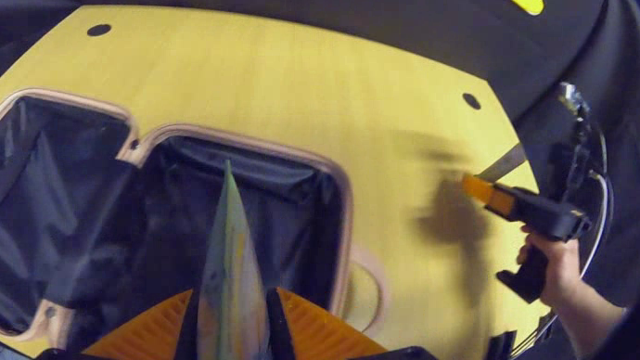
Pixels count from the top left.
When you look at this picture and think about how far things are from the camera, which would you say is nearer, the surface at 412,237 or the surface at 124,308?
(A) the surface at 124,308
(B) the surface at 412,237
(A) the surface at 124,308
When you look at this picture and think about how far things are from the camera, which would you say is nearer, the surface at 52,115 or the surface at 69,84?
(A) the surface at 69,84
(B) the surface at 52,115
(B) the surface at 52,115
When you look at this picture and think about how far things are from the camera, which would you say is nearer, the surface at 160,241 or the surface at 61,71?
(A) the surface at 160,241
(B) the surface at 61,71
(A) the surface at 160,241
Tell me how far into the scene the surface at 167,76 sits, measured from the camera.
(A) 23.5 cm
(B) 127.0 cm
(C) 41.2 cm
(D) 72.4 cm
(C) 41.2 cm
